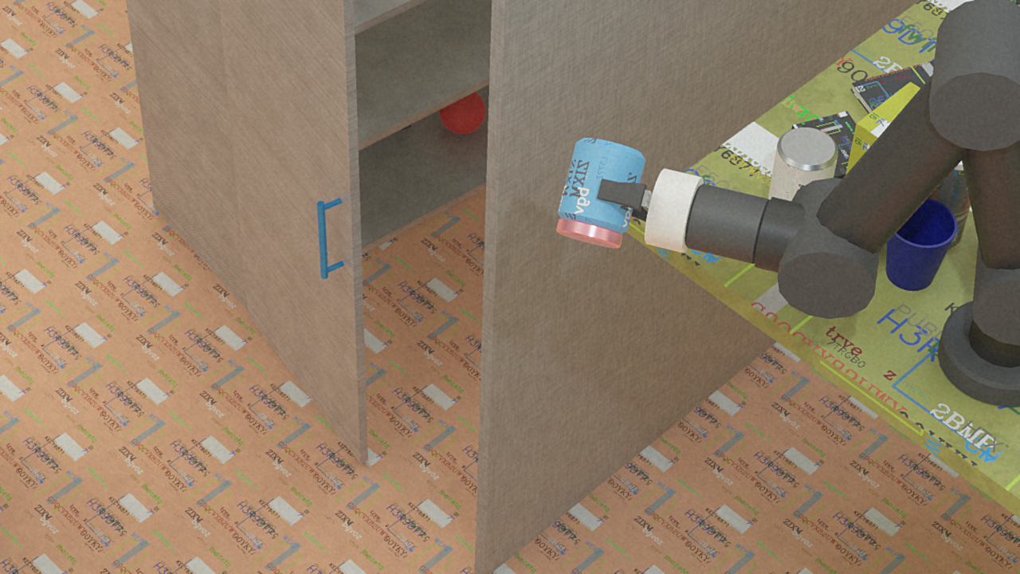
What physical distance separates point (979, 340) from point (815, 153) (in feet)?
0.877

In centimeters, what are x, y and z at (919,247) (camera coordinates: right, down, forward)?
(43.4, -4.2, 228.4)

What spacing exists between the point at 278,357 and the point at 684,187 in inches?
55.43

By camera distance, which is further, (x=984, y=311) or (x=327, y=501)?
(x=327, y=501)

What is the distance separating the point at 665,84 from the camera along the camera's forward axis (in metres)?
2.732

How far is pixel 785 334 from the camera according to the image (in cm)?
231.6

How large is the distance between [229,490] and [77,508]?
0.750 ft

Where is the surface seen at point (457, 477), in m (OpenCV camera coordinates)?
(-0.080, 0.292, 3.308)

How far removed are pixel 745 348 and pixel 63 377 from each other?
1083 mm

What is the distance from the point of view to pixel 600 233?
2193 mm

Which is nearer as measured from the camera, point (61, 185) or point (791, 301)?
point (791, 301)

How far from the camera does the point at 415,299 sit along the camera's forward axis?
139.66 inches

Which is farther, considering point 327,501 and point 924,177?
point 327,501

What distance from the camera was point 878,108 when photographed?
227.4cm

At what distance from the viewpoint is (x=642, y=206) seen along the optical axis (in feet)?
7.120

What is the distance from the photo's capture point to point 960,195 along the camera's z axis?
2.324m

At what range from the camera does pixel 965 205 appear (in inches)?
92.18

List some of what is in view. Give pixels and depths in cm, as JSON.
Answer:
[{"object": "cup", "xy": [920, 246], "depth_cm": 228.4}]
